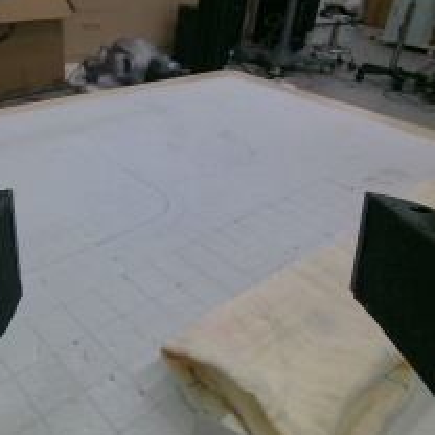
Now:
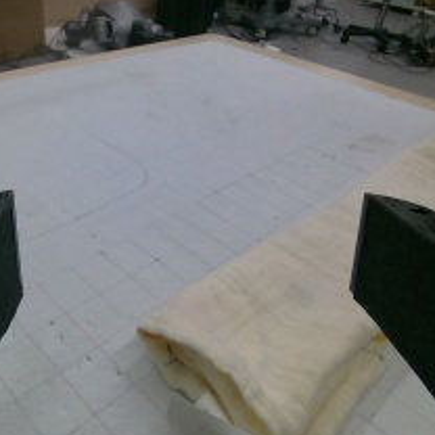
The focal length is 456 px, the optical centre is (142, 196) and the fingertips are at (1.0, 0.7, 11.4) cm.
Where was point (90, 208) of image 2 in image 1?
[113, 233]
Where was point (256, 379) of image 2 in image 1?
[279, 402]
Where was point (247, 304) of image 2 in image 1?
[269, 328]
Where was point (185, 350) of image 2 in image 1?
[207, 370]
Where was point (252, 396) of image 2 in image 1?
[276, 417]
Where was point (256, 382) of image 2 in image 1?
[280, 404]
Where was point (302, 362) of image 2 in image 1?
[325, 388]
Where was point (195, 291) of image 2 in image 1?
[217, 314]
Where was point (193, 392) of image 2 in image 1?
[216, 413]
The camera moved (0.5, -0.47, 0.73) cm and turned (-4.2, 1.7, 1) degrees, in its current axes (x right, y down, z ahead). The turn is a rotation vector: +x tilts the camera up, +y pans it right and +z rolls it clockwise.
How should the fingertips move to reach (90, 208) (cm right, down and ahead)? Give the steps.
In image 1: (113, 233)
Lens distortion: small, but the parallax is too slight for a reliable depth
Depth by eye ≈ 28.4 cm
Right of the camera = (x - centre x) * depth / focal length = (90 - 142) * 28.4 / 456 = -3.2 cm
Down from the camera = (y - centre y) * depth / focal length = (208 - 196) * 28.4 / 456 = 0.7 cm
Offset = (right, down, depth) - fingertips = (-3.2, 0.7, 28.4) - (1.0, 0.7, 11.4) = (-4.2, 0.0, 17.0) cm
Would the fingertips close on that exact spot? no
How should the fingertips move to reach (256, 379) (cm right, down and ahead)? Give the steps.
In image 1: (279, 402)
Lens distortion: small
With the camera's turn undone = (279, 402) rotated by (4.2, -1.7, -1) degrees = (264, 359)
Disparity in y = 359 - 379 = -20 px
Pixels from centre = 359 - 196 = 163 px
Depth = (focal length * move down - pixels from centre * move ahead) / disparity = (456 * (-0.47) - 163 * 0.73) / (-20) = (-214.32 - 118.99) / (-20) = -333.31 / (-20) = 16.7 cm
Right of the camera = (x - centre x) * depth / focal length = (256 - 142) * 16.7 / 456 = 4.2 cm
Down from the camera = (y - centre y) * depth / focal length = (379 - 196) * 16.7 / 456 = 6.7 cm
Offset = (right, down, depth) - fingertips = (4.2, 6.7, 16.7) - (1.0, 0.7, 11.4) = (3.2, 6.0, 5.3) cm
Would the fingertips close on that exact spot? no
